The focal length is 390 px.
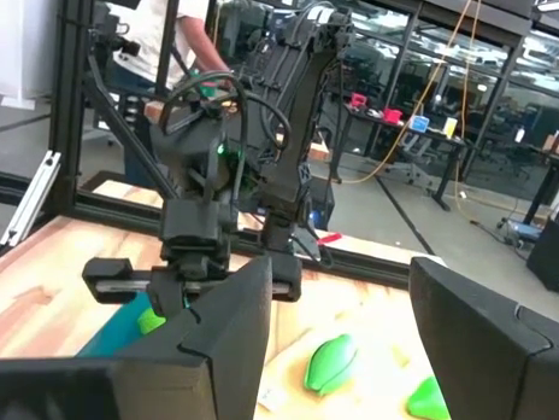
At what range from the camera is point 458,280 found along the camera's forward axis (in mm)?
86

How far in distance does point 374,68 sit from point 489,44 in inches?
52.73

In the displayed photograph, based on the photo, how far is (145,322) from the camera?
432 millimetres

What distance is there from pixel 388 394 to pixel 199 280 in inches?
10.86

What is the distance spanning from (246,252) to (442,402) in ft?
1.270

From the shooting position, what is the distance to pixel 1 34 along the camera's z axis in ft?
11.998

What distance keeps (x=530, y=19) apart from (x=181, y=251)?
5185 mm

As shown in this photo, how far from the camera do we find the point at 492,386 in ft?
0.219

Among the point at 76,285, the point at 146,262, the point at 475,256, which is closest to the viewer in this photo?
the point at 76,285

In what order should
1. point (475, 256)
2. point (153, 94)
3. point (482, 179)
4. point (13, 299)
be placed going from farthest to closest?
point (482, 179)
point (475, 256)
point (153, 94)
point (13, 299)

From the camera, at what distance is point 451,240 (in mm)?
3456

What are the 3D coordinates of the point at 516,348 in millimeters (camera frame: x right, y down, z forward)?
(38, 22, 60)

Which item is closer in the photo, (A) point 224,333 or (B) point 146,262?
(A) point 224,333

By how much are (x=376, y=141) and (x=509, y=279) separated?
2175 millimetres

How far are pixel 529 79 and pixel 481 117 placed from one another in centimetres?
69.2

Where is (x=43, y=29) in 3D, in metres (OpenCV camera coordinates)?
(-2.119, -1.629, 3.705)

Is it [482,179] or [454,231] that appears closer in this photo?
[454,231]

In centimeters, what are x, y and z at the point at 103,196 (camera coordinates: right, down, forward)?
(-31.4, -2.5, 73.1)

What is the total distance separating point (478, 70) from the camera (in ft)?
13.905

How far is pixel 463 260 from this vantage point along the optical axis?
310.4 cm

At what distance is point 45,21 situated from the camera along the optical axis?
368.3cm

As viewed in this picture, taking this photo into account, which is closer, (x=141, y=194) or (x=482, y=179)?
(x=141, y=194)

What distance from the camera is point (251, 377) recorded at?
0.081 meters
